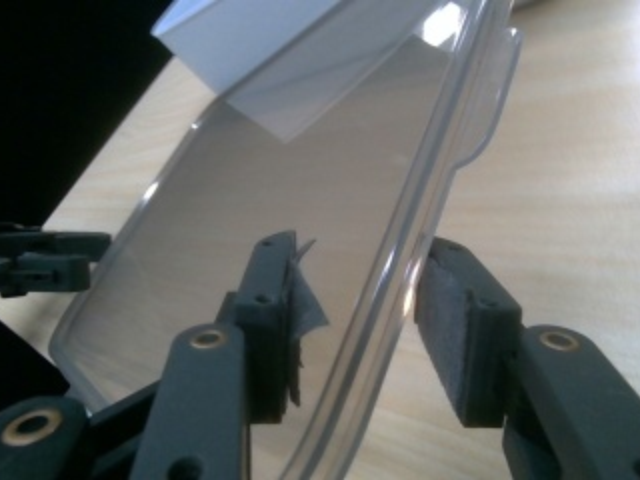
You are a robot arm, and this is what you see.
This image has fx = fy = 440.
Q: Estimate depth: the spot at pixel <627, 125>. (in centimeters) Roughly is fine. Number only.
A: 15
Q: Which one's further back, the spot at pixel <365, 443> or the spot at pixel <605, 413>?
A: spot at pixel <365, 443>
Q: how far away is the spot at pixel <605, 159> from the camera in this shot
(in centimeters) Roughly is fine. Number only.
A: 15
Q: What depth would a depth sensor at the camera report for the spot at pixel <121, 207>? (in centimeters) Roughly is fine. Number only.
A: 40
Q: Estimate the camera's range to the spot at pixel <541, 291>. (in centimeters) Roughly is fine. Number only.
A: 14
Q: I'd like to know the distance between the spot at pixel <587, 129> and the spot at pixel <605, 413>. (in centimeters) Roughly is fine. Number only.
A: 14
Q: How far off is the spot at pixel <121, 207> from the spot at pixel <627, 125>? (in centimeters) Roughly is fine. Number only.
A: 39
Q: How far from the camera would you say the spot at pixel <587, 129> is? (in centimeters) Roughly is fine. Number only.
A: 16
